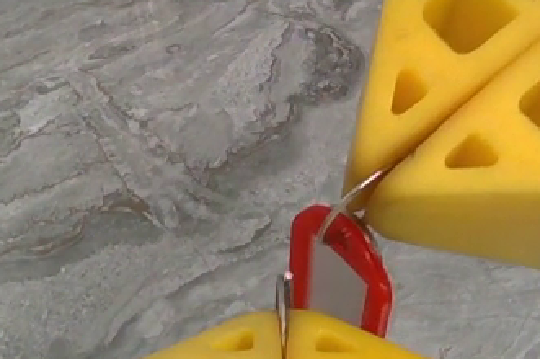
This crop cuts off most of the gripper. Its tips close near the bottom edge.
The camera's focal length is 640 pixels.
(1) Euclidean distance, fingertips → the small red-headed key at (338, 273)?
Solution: It measures 14 millimetres.
